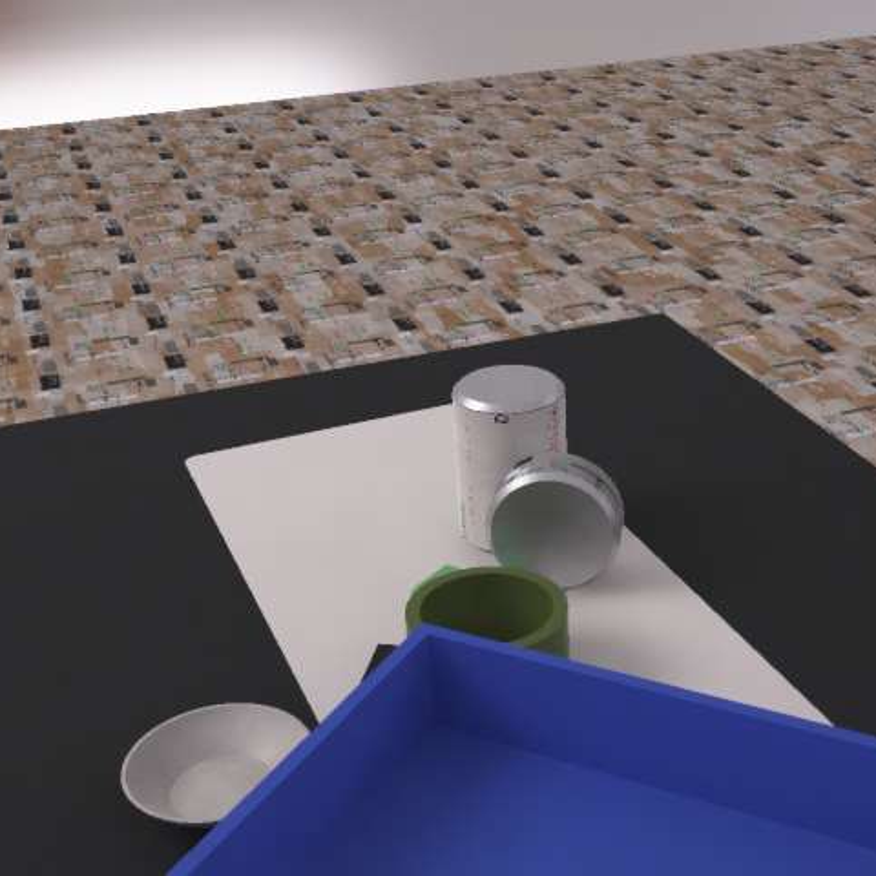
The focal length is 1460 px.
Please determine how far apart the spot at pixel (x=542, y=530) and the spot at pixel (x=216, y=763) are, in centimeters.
24.8cm
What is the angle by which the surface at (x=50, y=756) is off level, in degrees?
0 deg
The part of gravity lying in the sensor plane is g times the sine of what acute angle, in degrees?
65 deg
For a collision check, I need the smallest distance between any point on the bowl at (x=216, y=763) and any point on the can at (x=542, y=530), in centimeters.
19.0cm
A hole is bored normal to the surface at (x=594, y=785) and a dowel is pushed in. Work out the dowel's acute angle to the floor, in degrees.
90 deg
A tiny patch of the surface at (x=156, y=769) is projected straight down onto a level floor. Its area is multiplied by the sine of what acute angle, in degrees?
50 deg
